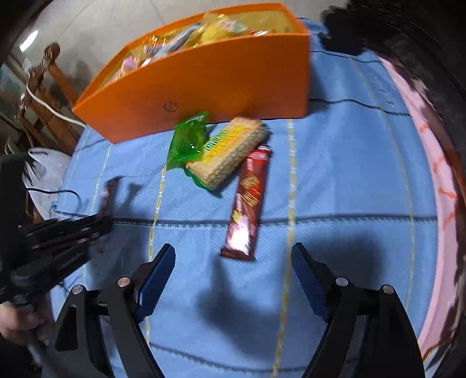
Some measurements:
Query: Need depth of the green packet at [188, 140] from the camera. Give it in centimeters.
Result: It's about 19.4cm away.
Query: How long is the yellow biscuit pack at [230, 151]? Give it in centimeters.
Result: Somewhere around 9.3cm.
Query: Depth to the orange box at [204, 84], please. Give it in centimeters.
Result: That's 15.4cm.
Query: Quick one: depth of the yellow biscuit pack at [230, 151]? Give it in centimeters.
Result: The camera is 17.8cm from the yellow biscuit pack at [230, 151].
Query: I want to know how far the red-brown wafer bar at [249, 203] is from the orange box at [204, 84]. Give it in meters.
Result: Around 0.130m.
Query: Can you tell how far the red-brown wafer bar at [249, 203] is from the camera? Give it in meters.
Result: Its depth is about 0.168m.
